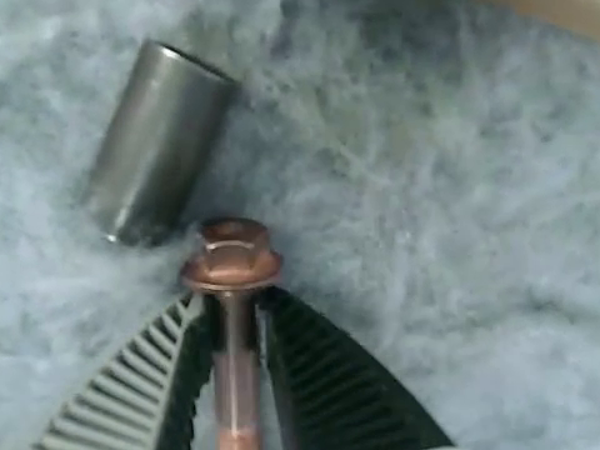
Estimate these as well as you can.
The dark sleeve at (159, 143) is at a depth of 9.5 cm.
The spot at (313, 116) appears at a camera distance of 10.9 cm.
From where the picture was taken, the spot at (369, 256) is about 12.0 cm away.
The camera sees the copper bolt at (234, 359) at a depth of 11.4 cm.
Looking at the spot at (503, 396) and the spot at (285, 54), what sits nearer the lens is the spot at (285, 54).
